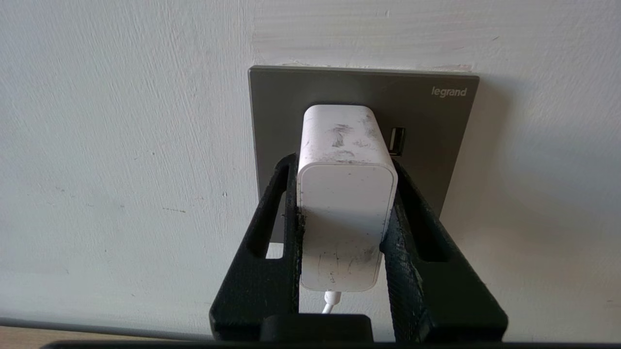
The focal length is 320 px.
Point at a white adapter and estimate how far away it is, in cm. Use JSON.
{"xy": [345, 194], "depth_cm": 9.6}
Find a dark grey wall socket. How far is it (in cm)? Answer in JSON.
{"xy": [436, 135], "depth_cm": 13.4}
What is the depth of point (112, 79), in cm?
14.1
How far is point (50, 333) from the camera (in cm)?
24.0
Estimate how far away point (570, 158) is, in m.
0.149
